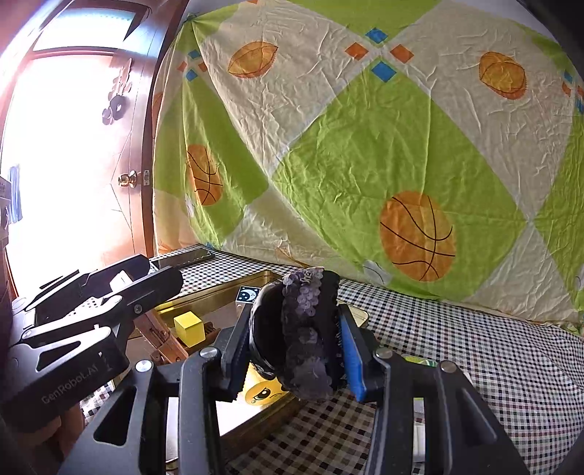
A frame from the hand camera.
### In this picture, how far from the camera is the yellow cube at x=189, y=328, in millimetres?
218 mm.

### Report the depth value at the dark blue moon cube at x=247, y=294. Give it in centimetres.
It's about 31.9 cm away.

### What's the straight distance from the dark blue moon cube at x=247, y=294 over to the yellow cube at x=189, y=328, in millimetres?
It comes to 114 mm.

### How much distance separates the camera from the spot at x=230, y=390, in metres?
Looks like 0.065 m.

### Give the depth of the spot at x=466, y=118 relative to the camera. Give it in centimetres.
25.6 cm, roughly.

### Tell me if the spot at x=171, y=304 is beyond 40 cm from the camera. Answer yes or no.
no

